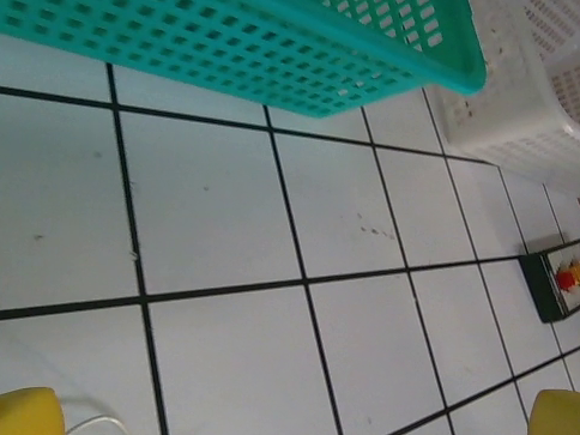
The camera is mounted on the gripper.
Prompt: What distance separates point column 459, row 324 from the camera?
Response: 361 millimetres from the camera.

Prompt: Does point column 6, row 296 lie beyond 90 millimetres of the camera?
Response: Yep.

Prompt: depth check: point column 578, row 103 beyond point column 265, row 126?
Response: Yep.

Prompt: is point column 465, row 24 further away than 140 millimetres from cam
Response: Yep.

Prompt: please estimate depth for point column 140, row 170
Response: Roughly 239 millimetres.

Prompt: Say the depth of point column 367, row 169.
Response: I'd say 355 millimetres.

